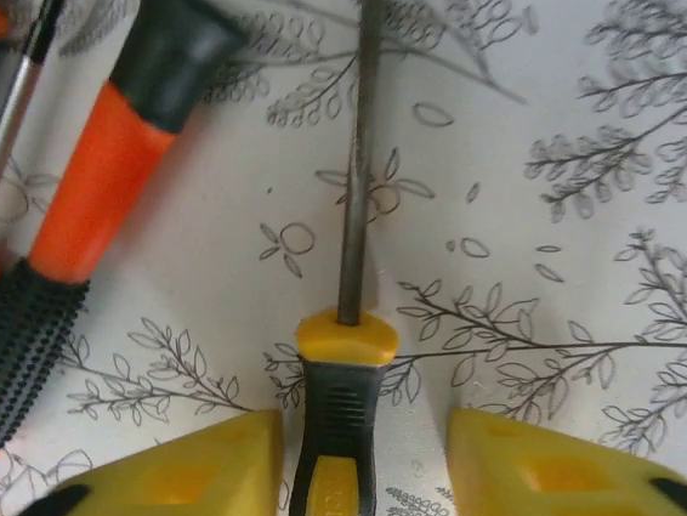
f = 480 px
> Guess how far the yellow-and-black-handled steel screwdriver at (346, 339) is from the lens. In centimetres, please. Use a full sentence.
The yellow-and-black-handled steel screwdriver at (346, 339) is at a depth of 7.8 centimetres.
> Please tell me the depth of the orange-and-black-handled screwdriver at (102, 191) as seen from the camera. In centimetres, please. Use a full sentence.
The orange-and-black-handled screwdriver at (102, 191) lies at roughly 7.2 centimetres from the camera.
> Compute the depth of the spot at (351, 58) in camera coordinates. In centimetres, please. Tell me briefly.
The scene depth at the spot at (351, 58) is 7.4 centimetres.
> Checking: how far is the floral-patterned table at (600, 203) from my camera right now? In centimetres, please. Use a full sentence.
The floral-patterned table at (600, 203) is at a depth of 7.7 centimetres.
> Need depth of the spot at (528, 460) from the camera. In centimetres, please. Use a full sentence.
From the viewpoint of this photo, the spot at (528, 460) is 7.0 centimetres away.
